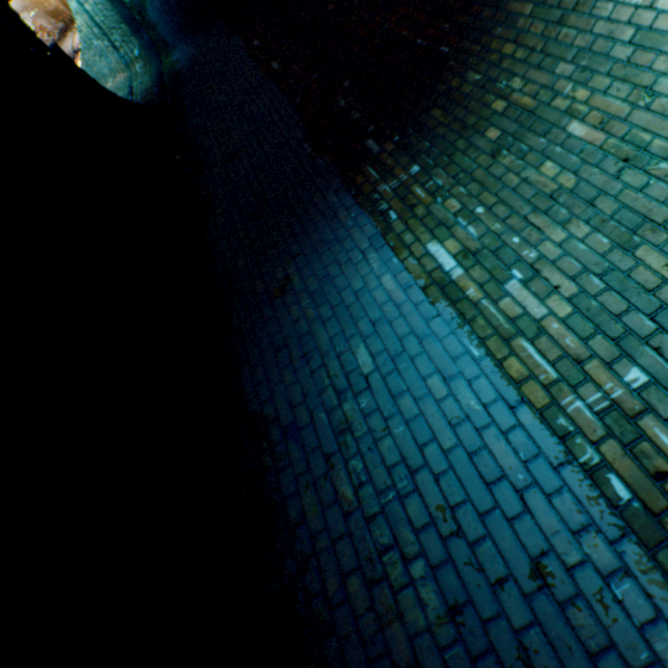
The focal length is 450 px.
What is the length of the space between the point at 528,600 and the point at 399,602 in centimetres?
51

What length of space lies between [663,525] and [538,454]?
18.8 inches

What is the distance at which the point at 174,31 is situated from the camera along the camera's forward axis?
986 centimetres

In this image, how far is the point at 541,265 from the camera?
2.33 meters

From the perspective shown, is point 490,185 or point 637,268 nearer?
point 637,268

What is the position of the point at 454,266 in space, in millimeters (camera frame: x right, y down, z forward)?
(741, -418, 2649)

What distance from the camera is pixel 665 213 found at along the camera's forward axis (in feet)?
6.56

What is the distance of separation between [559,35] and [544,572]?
123 inches

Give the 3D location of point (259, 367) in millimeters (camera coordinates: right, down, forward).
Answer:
(-470, 202, 3013)

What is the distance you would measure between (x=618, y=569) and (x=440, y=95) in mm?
3433

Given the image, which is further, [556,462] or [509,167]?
[509,167]

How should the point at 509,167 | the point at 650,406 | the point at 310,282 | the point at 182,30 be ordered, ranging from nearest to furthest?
the point at 650,406
the point at 509,167
the point at 310,282
the point at 182,30

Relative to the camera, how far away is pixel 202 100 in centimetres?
675

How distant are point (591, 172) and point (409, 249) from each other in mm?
1162

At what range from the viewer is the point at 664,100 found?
210 centimetres

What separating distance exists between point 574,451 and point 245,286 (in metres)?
2.57

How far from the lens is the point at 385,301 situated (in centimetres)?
278

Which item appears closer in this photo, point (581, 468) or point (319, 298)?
point (581, 468)

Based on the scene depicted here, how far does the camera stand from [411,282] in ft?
9.08

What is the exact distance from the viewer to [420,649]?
1.79 metres

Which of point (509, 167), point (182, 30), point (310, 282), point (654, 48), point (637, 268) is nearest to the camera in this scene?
point (637, 268)

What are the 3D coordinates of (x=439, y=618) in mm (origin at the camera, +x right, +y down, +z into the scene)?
(414, 1080, 1808)

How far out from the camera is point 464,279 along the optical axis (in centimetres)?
256
